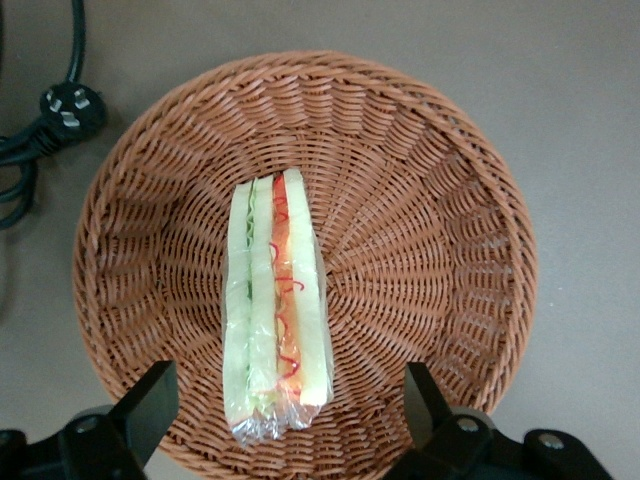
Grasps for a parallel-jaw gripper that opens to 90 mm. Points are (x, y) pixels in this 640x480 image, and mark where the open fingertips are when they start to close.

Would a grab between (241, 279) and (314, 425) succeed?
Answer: No

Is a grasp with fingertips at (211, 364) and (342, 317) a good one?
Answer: Yes

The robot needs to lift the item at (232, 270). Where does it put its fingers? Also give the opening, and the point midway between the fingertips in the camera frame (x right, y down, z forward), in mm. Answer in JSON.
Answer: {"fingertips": [[208, 341], [340, 316]], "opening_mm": 71, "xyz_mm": [-25, 44, 201]}

